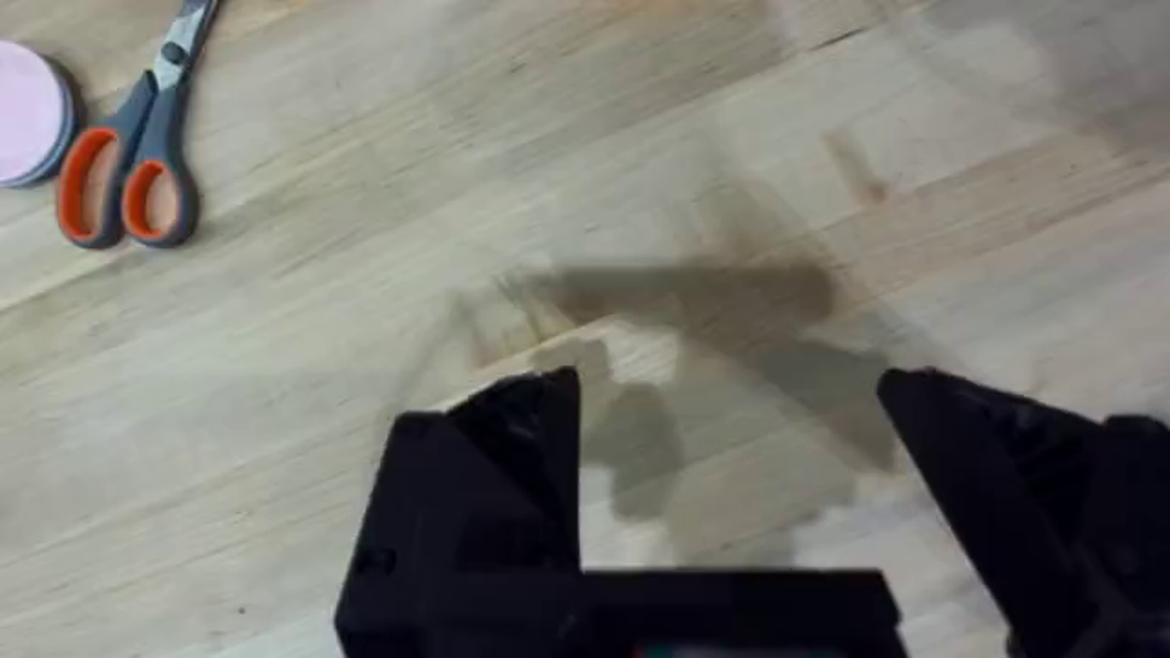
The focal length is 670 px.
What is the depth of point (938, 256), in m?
0.351
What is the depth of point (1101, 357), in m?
0.345
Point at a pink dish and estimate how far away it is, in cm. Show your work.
Pixel: (28, 119)
Opposite edges: (42, 55), (42, 180)
Size in pixels = 180 - 55 = 125 px
True size ≈ 6.8 cm
Distance from the camera = focal length × true size / size in pixels = 670 × 6.8 / 125 = 36.4 cm
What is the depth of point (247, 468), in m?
0.375
